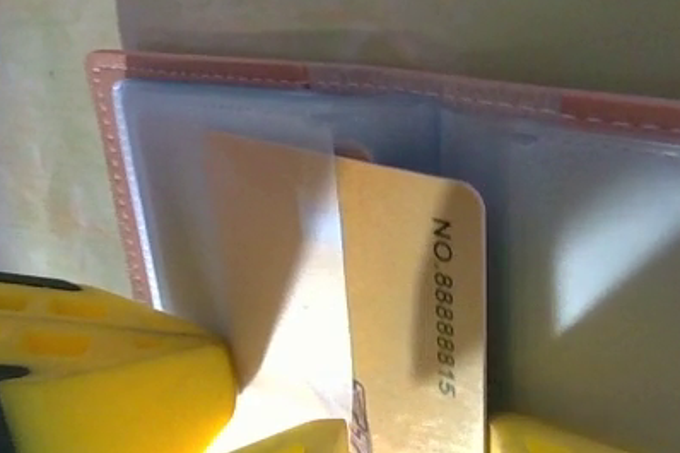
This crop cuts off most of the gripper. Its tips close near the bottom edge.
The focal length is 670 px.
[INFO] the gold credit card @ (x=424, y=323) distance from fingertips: 2.1 centimetres
